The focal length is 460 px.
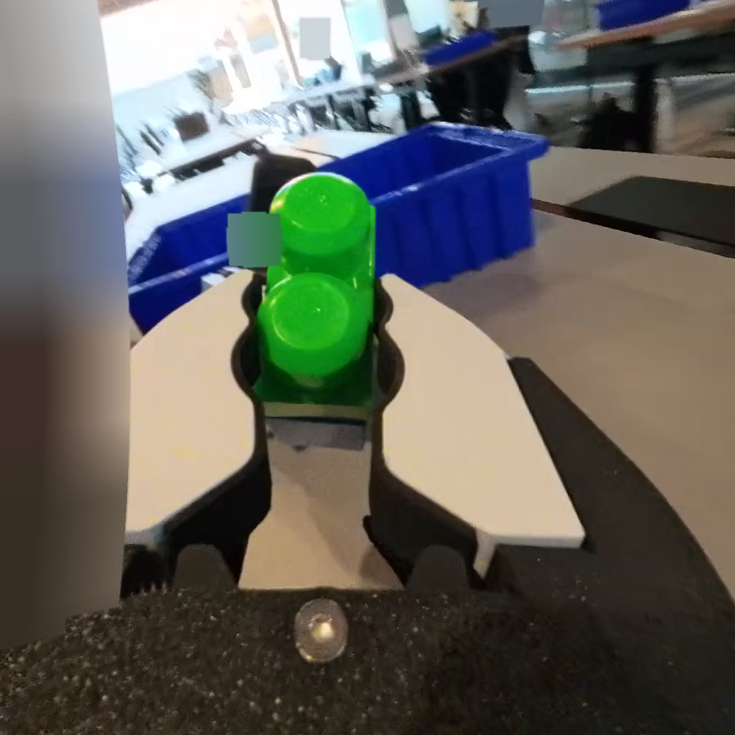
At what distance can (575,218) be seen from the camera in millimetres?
486

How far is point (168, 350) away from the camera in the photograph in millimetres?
91

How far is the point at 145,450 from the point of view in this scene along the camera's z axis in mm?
72

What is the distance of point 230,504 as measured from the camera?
69 millimetres

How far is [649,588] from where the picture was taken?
6.3cm

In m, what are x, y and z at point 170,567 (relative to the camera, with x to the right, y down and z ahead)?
(-0.027, 0.027, 0.064)

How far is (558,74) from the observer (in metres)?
4.767

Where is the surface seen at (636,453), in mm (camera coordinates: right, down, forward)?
(133, 40, 255)

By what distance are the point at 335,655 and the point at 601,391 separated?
0.278 metres

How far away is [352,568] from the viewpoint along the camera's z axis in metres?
0.241

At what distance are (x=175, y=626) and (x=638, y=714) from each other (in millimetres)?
45

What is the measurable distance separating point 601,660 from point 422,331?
0.206ft

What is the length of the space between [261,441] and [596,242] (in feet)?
1.465

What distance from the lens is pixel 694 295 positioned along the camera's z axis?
1.118ft

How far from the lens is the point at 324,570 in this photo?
24.3cm

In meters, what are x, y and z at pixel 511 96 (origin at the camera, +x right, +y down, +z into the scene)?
(0.995, -1.935, 3.163)

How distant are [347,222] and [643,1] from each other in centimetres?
218.5
